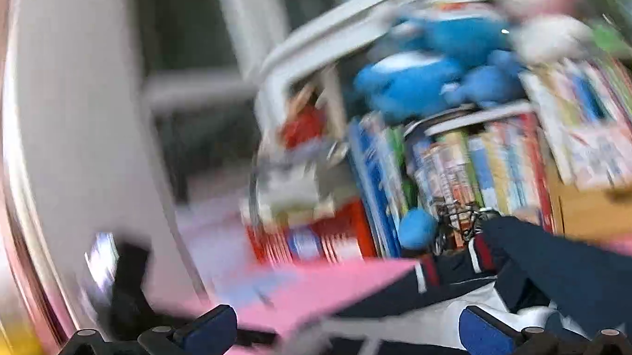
breadth of the blue plush ball located at [417, 227]:
2.7 inches
